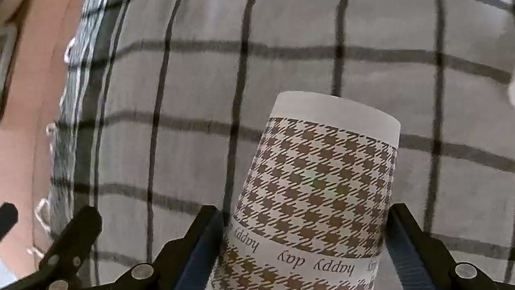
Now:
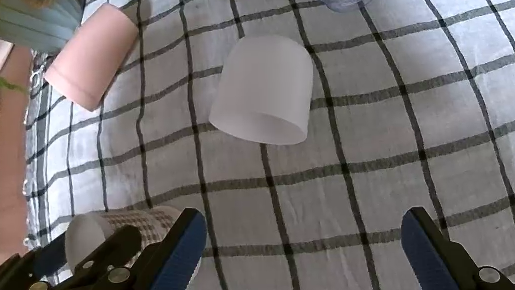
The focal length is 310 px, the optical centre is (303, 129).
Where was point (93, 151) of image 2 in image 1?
[231, 27]
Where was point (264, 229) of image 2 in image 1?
[500, 224]
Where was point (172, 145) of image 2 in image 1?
[394, 66]
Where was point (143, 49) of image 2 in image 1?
out of view
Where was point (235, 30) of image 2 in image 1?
out of view
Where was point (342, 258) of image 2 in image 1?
out of view
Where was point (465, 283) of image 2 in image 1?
on the gripper
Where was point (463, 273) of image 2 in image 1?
on the gripper
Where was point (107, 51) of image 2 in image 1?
out of view
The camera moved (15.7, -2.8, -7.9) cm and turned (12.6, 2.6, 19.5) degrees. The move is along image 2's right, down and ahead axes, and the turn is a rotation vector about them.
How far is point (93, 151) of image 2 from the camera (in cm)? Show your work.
Same point in image 1: (231, 27)
Lens distortion: too large to triangulate
Estimated depth ≈ 28.0 cm
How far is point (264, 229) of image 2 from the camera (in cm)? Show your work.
Same point in image 1: (500, 224)
Lens distortion: too large to triangulate
Estimated depth ≈ 22.5 cm
